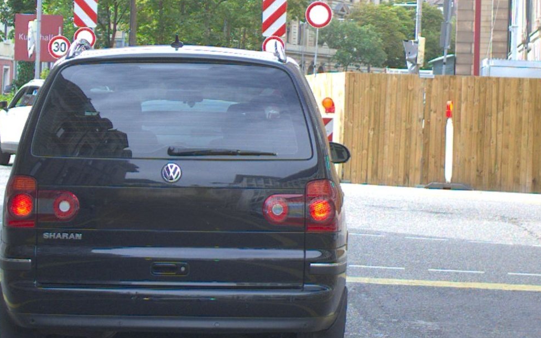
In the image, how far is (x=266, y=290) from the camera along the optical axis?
28.9 ft

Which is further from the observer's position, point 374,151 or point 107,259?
point 374,151

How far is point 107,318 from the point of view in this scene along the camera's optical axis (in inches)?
344

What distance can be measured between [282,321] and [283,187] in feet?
2.02

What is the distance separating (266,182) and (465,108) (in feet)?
81.0

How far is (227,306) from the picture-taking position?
348 inches

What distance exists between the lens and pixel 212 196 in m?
8.63

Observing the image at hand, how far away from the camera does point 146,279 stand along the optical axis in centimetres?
881

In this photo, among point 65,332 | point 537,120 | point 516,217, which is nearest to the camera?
point 65,332

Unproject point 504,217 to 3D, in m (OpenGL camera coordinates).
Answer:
(3.15, -0.64, -25.61)

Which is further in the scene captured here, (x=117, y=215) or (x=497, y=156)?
(x=497, y=156)

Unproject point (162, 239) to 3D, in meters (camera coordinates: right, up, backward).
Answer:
(-0.51, -0.33, -8.84)

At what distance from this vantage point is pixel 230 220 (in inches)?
349

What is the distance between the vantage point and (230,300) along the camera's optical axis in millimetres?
8865

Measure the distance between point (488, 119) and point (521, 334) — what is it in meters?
21.1

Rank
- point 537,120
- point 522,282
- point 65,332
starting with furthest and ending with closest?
point 537,120 > point 522,282 > point 65,332

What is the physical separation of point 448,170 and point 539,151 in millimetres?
1619

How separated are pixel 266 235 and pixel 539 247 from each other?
12.1 metres

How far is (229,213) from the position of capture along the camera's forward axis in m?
8.88

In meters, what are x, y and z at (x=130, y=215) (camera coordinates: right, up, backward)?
(-0.65, -0.21, -8.83)

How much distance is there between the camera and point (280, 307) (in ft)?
28.9

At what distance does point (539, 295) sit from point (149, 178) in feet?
22.2

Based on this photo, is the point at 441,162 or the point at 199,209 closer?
the point at 199,209
